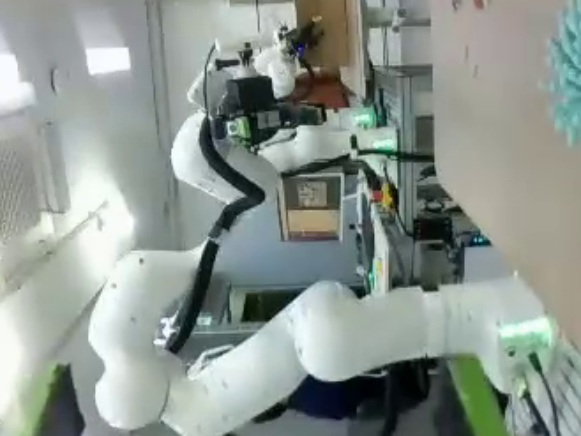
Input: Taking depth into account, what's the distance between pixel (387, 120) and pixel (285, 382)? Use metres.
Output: 1.851 meters
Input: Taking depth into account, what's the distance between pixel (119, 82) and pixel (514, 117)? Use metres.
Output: 5.150 meters
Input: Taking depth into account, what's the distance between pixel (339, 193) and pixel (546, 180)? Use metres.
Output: 2.805 meters
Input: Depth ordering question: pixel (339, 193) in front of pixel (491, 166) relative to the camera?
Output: No
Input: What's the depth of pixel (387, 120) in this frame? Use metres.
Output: 2.678 meters
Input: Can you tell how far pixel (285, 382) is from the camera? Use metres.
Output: 1.008 meters
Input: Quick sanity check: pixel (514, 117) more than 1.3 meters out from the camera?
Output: No
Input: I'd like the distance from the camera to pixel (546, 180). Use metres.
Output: 0.579 meters
